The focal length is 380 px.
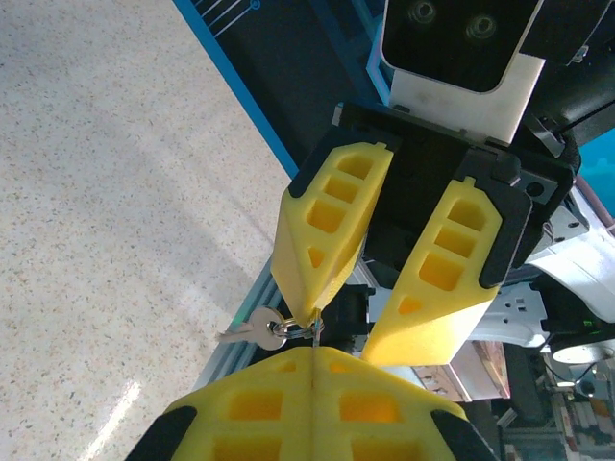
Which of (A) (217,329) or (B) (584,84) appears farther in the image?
(A) (217,329)

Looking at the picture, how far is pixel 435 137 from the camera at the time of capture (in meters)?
0.14

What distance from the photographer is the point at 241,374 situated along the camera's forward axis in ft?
0.24

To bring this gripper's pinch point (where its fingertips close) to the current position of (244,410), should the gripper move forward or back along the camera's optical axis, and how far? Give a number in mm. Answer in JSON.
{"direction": "back", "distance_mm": 22}

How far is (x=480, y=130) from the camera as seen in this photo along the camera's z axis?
0.14 meters

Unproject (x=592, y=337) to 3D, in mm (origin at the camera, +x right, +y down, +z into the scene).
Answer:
(288, 109, 374)

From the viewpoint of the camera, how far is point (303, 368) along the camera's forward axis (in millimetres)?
78

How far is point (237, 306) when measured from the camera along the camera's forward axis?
0.50 m

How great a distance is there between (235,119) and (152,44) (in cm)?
16.0

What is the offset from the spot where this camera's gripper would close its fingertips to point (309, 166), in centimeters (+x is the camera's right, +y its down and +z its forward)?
(0.0, -5.6, 3.4)

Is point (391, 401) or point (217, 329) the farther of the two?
point (217, 329)

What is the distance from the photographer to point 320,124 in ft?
2.25

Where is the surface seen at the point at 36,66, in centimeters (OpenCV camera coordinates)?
(-27.1, -16.3, 37.0)

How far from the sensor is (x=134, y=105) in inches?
17.91

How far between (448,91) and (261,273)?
1.470 ft

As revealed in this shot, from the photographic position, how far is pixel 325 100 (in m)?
0.66

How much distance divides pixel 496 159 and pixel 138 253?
37.2 cm

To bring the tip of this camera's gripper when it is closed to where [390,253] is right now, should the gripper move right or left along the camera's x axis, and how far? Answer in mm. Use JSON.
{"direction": "right", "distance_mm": 36}

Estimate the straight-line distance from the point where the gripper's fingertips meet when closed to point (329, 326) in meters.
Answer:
0.37

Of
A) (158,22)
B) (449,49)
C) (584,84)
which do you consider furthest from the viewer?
(158,22)

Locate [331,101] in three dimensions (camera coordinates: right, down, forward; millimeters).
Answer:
(41, -226, 656)

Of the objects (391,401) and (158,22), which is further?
(158,22)

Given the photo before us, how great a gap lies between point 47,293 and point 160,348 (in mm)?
121

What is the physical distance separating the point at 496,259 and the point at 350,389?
0.206 feet

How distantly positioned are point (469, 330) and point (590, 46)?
0.469ft

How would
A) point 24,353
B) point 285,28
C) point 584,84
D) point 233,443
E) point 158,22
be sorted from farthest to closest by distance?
point 285,28
point 158,22
point 24,353
point 584,84
point 233,443

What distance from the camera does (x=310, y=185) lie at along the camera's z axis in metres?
0.12
